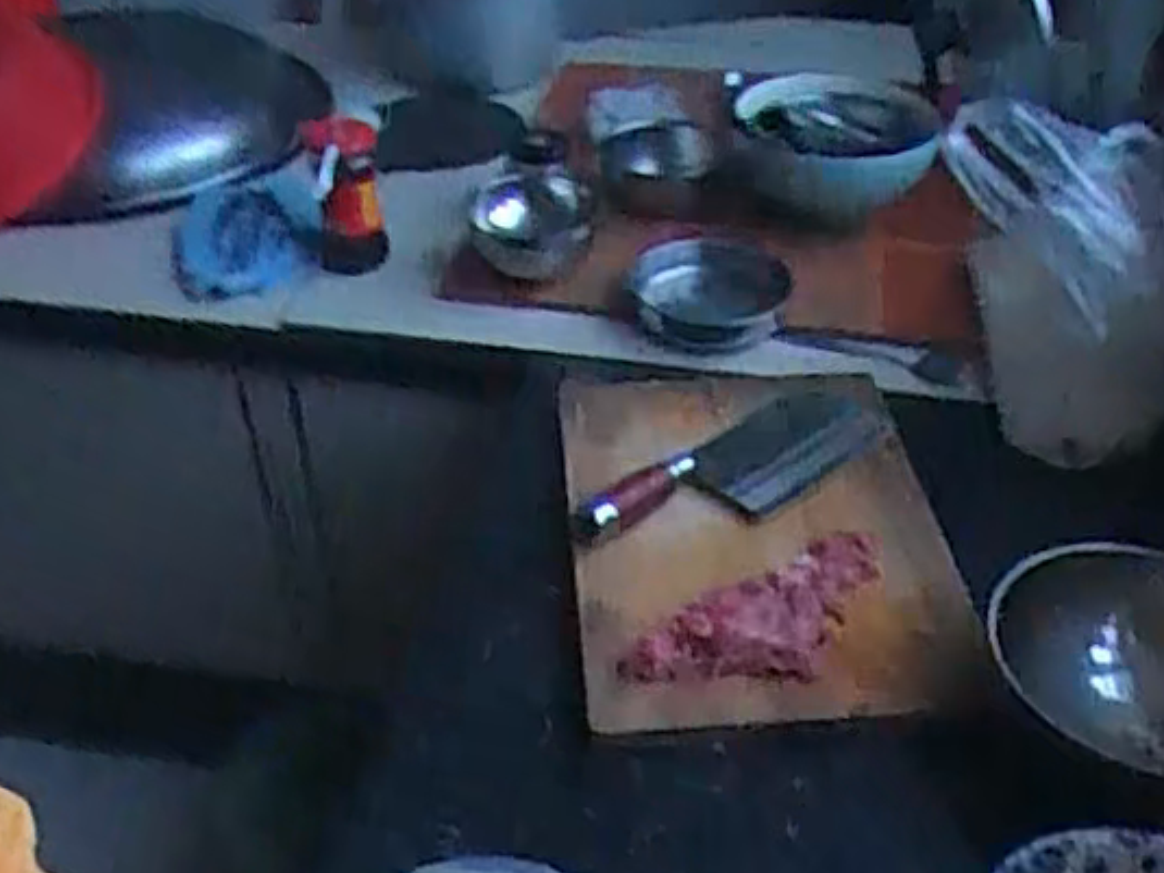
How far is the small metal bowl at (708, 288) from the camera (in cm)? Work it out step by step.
Edges: (623, 288), (793, 288)
Actual size across the view ~ 15.4 cm
Size in the image = 793 - 623 = 170 px
Focal length ~ 1210 px
Depth = focal length * actual size / size in the image = 1210 * 15.4 / 170 = 109.6 cm
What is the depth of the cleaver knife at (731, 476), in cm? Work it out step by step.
Edges: (586, 547), (868, 403)
Actual size across the view ~ 23.1 cm
Size in the image = sqrt((868 - 586)**2 + (547 - 403)**2) = 317 px
Depth = focal length * actual size / size in the image = 1210 * 23.1 / 317 = 88.2 cm
